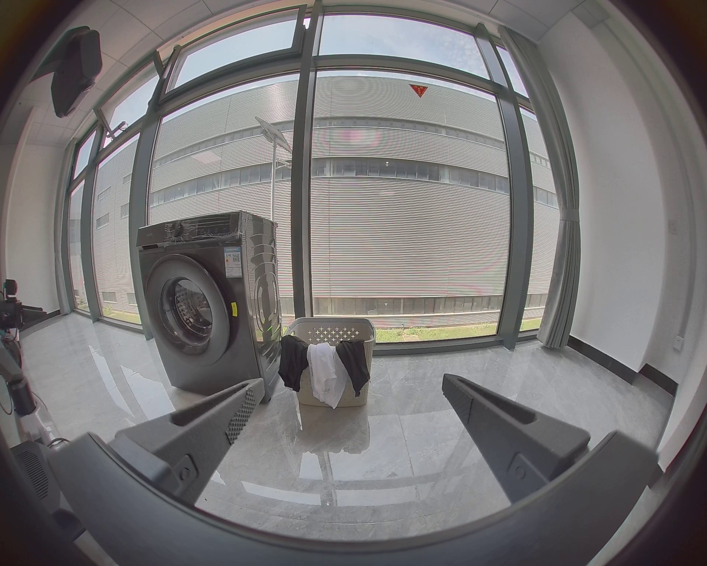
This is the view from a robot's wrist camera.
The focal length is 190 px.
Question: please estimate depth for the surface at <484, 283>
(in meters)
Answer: 1.197 m

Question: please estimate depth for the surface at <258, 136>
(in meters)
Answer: 1.006 m

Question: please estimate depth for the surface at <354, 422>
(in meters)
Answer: 0.699 m

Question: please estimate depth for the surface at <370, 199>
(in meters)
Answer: 1.082 m

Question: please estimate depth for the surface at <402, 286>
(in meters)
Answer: 1.187 m

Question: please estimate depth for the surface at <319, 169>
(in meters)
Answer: 1.035 m

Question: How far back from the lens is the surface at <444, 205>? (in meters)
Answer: 1.093 m

